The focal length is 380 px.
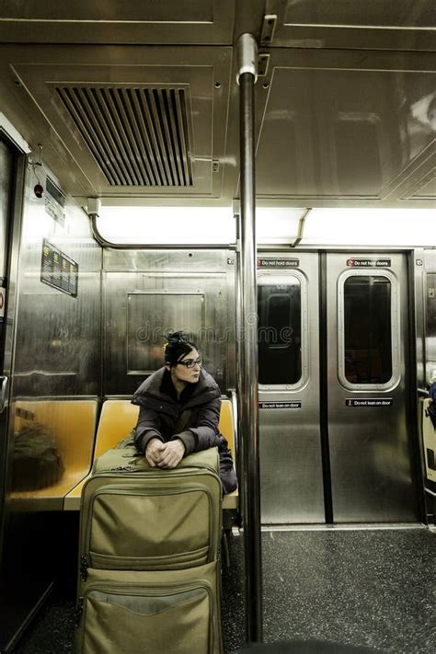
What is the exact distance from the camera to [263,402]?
352 cm

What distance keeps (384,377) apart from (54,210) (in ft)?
10.2

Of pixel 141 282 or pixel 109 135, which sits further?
pixel 141 282

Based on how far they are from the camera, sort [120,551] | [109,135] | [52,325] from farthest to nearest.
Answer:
[52,325], [109,135], [120,551]

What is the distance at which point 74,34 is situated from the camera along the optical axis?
144 centimetres

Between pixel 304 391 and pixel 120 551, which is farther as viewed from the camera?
pixel 304 391

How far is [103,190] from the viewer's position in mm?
2777

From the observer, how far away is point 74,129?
2.02 m

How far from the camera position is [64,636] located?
2088 mm

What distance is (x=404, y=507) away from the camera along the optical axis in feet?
11.5

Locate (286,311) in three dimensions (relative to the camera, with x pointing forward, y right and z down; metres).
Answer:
(3.61, 0.64, -0.15)

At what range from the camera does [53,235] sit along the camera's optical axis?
96.0 inches

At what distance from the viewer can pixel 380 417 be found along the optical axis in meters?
3.59

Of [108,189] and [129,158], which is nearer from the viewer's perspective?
[129,158]

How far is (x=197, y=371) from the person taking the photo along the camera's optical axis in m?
2.33

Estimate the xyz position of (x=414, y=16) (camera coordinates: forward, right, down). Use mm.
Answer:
(1363, 697, -1103)

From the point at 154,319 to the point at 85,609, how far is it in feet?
7.23

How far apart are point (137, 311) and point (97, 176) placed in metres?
1.21

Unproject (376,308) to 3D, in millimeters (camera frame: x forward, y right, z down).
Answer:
(3639, 1502, -174)

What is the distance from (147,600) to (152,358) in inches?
80.3

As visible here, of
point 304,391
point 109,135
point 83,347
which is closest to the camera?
point 109,135

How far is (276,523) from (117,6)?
3.64 meters

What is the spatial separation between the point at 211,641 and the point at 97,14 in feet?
7.73
